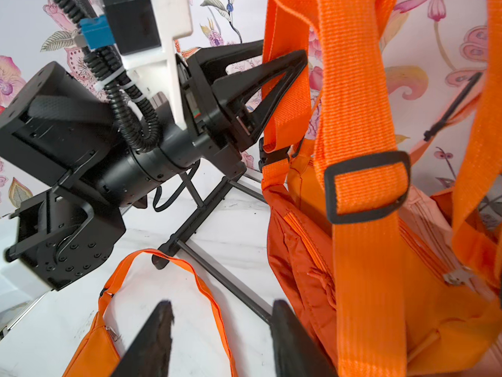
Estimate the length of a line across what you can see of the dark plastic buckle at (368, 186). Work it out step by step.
Real size ≈ 3.1 cm
Edge pixels: (364, 156), (373, 220)
Size in the image = √((373 - 364)² + (220 - 156)²) = 65 px
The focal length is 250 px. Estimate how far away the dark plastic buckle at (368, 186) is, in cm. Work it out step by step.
Distance = focal length · real size / size in the image = 250 · 3.1 / 65 = 11.9 cm
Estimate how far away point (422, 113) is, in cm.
33.1
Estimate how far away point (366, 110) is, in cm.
11.6
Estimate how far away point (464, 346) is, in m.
0.178
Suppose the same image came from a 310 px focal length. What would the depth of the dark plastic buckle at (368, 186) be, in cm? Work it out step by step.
Distance = focal length · real size / size in the image = 310 · 3.1 / 65 = 14.8 cm
